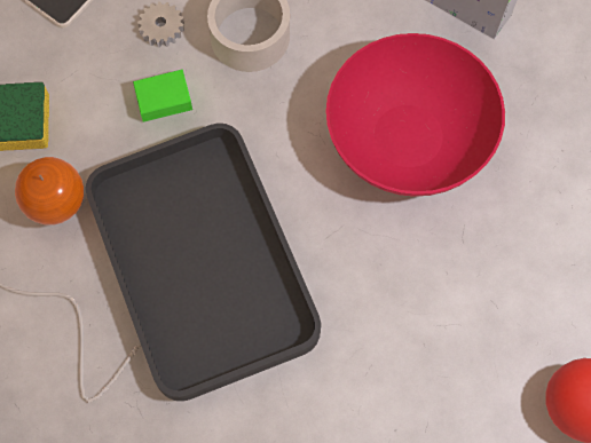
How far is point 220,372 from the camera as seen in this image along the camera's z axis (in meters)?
1.054

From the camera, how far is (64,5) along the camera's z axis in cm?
119.1

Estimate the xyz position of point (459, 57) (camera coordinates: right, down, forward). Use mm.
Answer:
(176, -176, 1119)

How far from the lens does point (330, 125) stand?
108.1 cm

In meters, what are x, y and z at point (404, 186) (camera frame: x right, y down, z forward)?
(0.116, -0.038, 1.107)

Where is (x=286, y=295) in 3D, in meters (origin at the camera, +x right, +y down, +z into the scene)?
(-0.009, 0.079, 1.082)

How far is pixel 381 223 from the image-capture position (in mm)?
1112

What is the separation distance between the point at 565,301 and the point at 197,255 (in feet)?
1.268

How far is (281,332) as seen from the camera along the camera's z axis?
1069mm

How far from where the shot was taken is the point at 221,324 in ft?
3.513

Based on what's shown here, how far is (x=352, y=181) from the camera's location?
1.128 m

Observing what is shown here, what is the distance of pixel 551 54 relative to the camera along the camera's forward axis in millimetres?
1180

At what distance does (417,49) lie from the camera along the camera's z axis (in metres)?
1.130
